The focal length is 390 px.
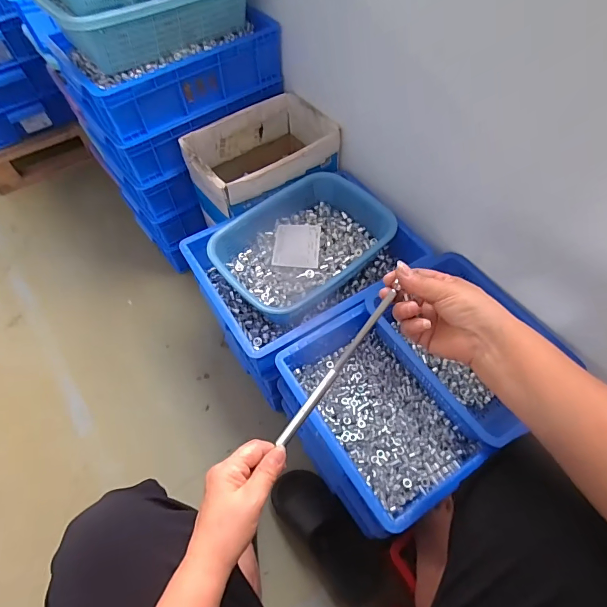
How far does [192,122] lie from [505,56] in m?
0.603

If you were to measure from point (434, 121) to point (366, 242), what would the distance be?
25.6 cm

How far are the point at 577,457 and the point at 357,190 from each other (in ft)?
2.071

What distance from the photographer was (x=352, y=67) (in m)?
0.757

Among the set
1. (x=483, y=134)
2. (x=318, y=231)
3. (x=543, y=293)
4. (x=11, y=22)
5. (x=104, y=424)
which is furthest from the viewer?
(x=11, y=22)

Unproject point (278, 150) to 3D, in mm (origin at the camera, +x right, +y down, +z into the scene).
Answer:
(-65, -407, 1035)

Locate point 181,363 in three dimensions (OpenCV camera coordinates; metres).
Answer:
(-0.308, 0.153, 0.984)

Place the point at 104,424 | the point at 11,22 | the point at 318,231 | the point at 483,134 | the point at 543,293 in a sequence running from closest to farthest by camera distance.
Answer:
the point at 483,134 → the point at 543,293 → the point at 318,231 → the point at 104,424 → the point at 11,22

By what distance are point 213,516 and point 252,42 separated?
2.905ft

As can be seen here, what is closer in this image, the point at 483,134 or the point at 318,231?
the point at 483,134

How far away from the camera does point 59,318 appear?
104.3cm

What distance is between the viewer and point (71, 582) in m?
0.370

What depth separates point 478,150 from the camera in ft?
2.036

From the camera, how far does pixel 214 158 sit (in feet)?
2.954

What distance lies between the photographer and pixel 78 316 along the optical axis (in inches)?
41.34

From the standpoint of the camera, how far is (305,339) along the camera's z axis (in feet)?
2.146

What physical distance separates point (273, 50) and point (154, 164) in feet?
1.206

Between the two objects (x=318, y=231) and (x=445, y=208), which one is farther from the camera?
(x=318, y=231)

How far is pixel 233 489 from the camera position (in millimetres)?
366

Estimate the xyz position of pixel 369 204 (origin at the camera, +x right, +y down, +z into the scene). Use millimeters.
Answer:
(136, -205, 807)

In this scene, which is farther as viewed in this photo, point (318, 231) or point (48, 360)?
point (48, 360)

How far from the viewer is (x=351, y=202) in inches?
33.24

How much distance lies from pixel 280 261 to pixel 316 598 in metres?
0.630
